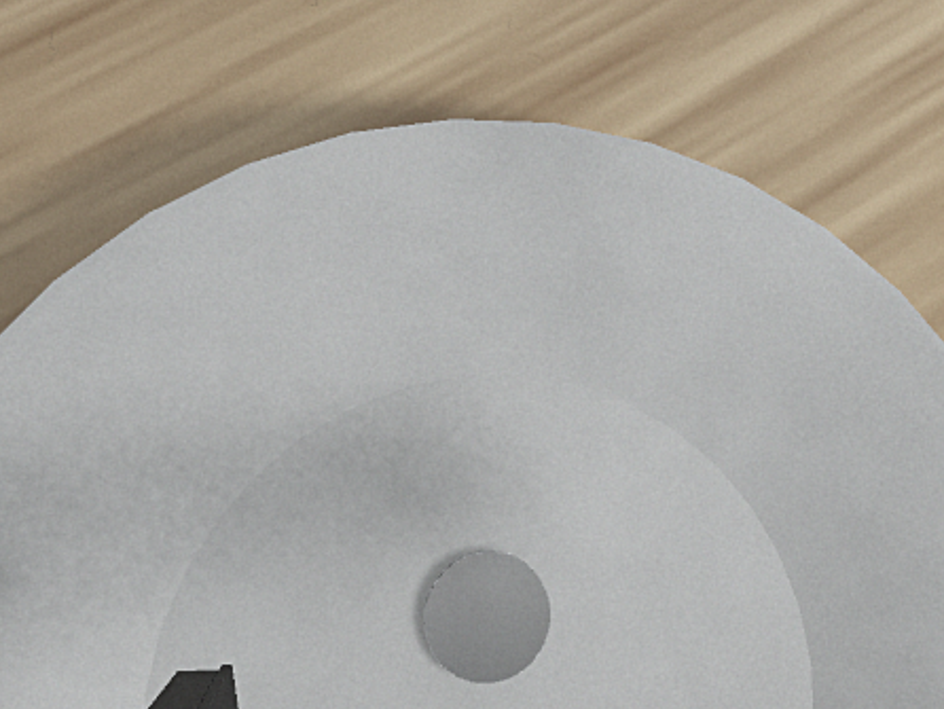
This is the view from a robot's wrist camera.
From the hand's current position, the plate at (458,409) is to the left.
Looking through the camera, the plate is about 210 mm away.
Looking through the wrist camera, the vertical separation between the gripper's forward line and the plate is 12 mm up.
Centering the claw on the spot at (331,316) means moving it 55 mm to the left and 32 mm up.
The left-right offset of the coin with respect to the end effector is 24 mm to the left.
